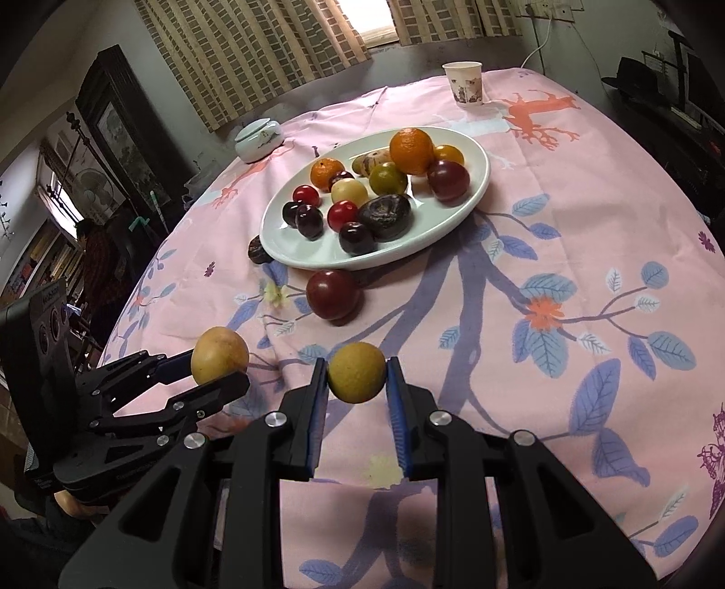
[request] Quick one: is the small yellow fruit at column 356, row 371 under 4 centimetres wide?
[reply] yes
[request] How far into the scene is the white plate, counting from the camera?
[reply] approx. 24.4 centimetres
[request] Camera-wise, the small yellow fruit at column 356, row 371 or the red tomato at column 343, row 211, which is closer?
[reply] the small yellow fruit
